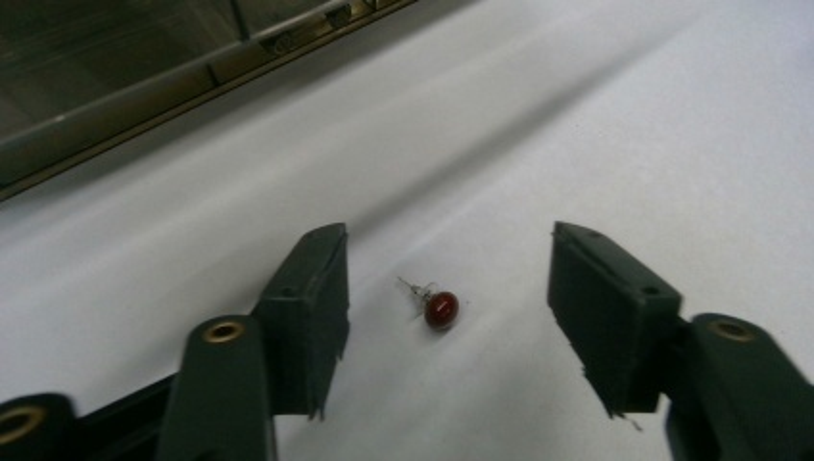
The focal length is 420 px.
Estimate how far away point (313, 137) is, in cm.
14.9
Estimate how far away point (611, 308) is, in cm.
7.5
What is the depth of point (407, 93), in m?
0.16
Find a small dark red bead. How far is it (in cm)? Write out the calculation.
Position in the image: (442, 304)
Edge pixels: (441, 292), (441, 329)
Apparent span = 329 − 292 = 37 px
True span ≈ 1.1 cm
Distance from the camera = focal length × true span ÷ apparent span = 420 × 1.1 ÷ 37 = 12.5 cm
